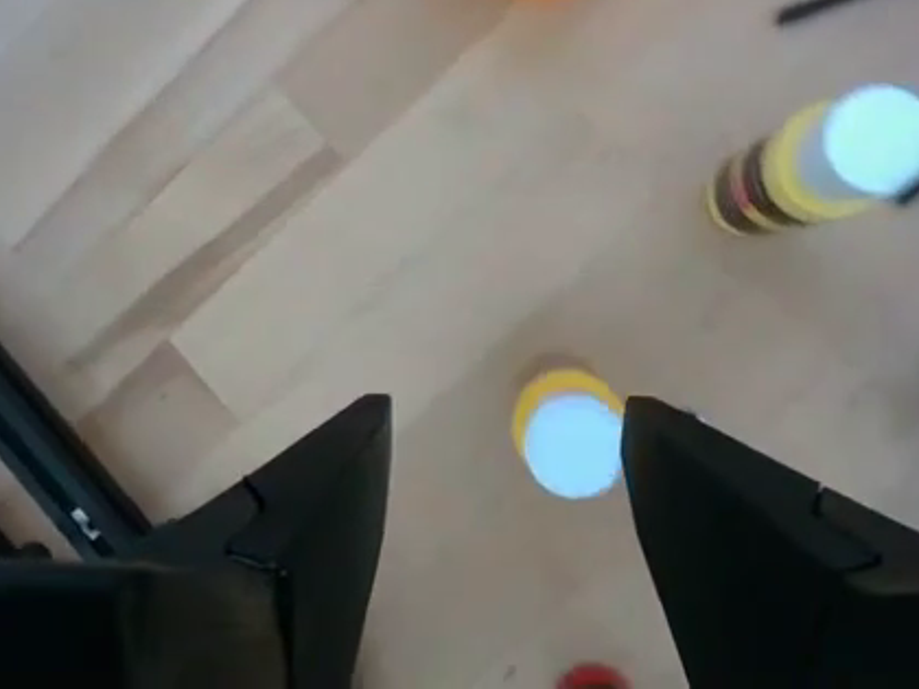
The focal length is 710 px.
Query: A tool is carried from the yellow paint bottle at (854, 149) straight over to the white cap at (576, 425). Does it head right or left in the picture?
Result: Left.
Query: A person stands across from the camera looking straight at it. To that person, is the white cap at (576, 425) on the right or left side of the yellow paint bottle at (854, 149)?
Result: Right.
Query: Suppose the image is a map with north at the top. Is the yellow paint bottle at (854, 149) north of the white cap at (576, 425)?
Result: Yes.
